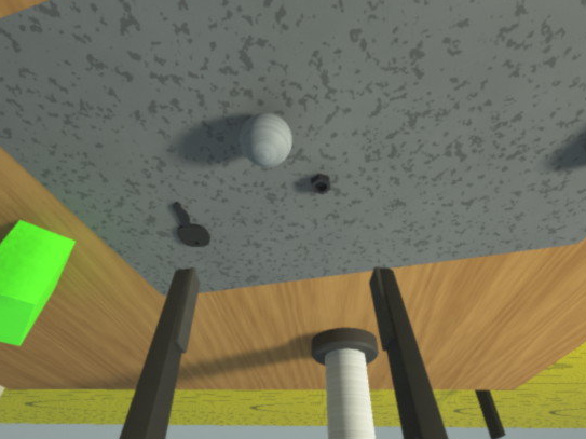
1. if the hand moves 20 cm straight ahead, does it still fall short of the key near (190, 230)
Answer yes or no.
no
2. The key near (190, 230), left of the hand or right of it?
left
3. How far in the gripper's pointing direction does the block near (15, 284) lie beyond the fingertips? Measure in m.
0.069 m
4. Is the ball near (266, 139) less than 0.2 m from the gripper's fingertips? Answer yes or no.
yes
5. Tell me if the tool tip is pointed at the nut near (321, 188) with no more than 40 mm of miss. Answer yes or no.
no
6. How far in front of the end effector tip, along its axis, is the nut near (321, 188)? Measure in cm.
11.2 cm
